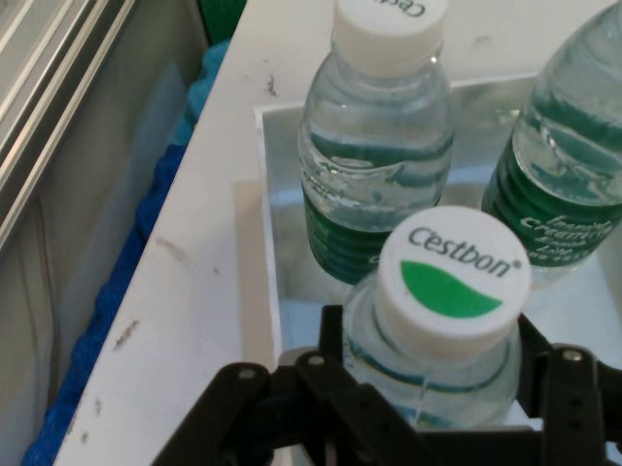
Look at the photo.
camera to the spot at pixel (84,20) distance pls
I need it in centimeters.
46.6 centimeters
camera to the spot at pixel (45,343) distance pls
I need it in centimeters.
65.4 centimeters
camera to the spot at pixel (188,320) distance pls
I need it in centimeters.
32.6 centimeters
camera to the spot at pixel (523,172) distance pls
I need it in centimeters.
24.5 centimeters
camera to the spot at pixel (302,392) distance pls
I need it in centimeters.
13.3 centimeters
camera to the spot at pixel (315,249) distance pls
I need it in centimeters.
28.3 centimeters
